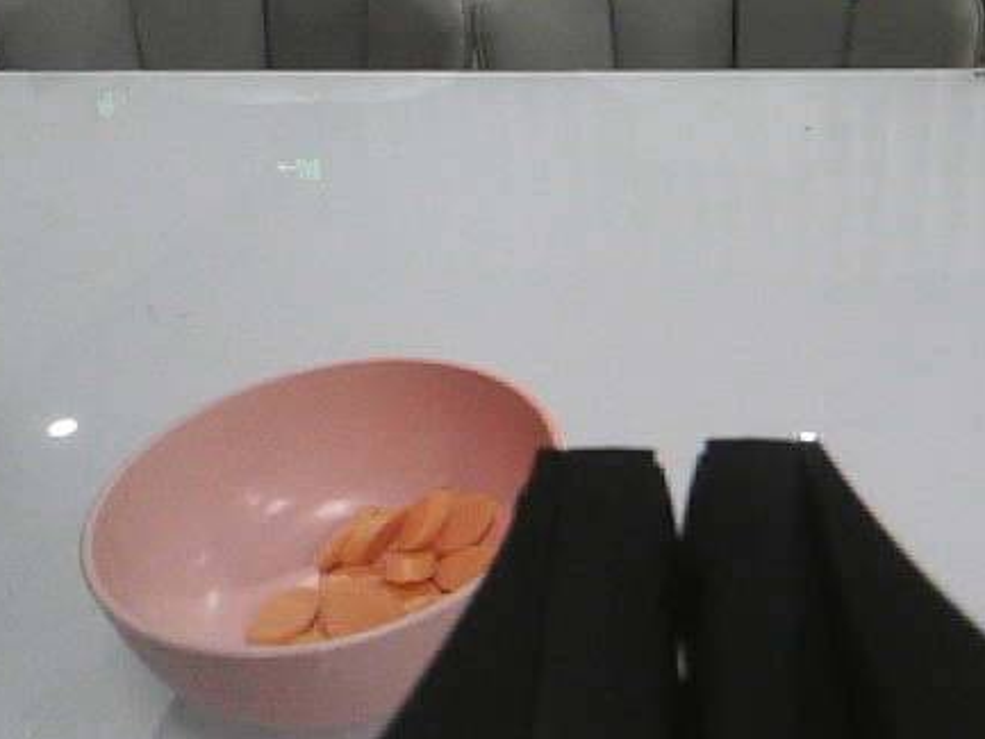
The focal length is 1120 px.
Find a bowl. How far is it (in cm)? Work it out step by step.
Position in the image: (228, 505)
Endpoints: (197, 701), (388, 360)
Span in the image = sqrt((388 - 197)^2 + (701 - 360)^2) = 391 px
True span: about 12.6 cm
Depth = focal length * true span / span in the image = 1120 * 12.6 / 391 = 36.1 cm
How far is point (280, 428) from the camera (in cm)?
37.7
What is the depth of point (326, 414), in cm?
38.4
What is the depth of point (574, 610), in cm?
8.5
